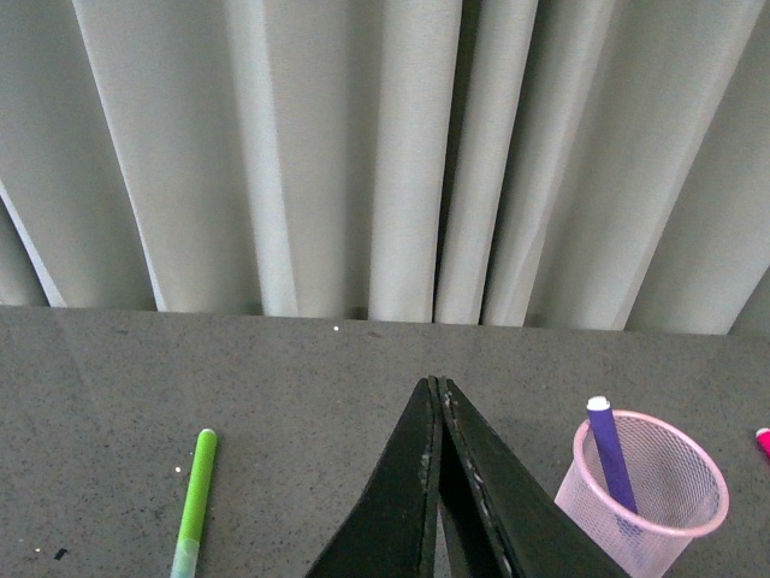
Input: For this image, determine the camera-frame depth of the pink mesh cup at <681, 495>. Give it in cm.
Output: 32.4 centimetres.
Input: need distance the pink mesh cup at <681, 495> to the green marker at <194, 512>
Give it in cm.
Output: 34.3 centimetres.
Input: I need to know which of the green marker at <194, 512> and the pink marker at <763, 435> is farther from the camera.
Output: The pink marker.
